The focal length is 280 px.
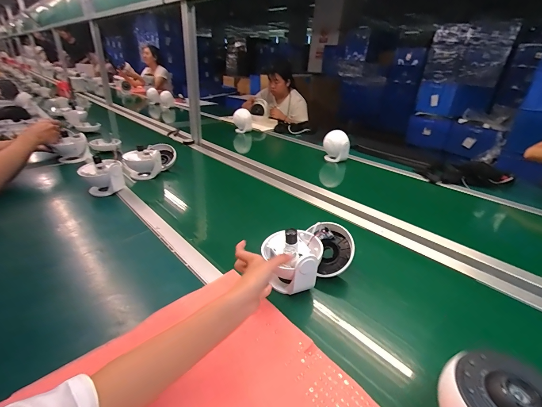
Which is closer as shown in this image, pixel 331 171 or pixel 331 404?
pixel 331 404

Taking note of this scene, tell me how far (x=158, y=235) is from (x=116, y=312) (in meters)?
0.230

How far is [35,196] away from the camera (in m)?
0.901

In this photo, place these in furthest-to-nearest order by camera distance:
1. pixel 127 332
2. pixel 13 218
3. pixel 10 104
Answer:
pixel 10 104 > pixel 13 218 > pixel 127 332

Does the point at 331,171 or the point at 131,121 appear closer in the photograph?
the point at 331,171

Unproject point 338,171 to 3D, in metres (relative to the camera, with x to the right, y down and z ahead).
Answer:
(0.315, -0.149, 1.283)

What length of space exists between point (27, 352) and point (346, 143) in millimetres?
1171

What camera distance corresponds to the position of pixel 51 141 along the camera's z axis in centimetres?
102.9

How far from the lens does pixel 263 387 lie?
372mm

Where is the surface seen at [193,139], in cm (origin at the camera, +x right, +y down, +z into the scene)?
(-38.8, -32.4, 139.2)

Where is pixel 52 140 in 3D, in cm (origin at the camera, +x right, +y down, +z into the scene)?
(-81.7, -23.4, 103.6)

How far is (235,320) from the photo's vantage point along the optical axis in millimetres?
358

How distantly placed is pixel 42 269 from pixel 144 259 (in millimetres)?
190

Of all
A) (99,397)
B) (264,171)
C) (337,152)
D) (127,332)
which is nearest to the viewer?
(99,397)

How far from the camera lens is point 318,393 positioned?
1.193 ft

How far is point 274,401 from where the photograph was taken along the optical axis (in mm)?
359

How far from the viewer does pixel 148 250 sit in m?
0.671

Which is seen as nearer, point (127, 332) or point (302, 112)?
point (127, 332)

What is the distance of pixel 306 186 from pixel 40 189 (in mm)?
890

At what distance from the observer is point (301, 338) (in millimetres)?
428

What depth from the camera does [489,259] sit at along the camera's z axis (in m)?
0.634

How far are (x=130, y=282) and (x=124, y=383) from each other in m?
0.390

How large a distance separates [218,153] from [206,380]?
101.0 centimetres
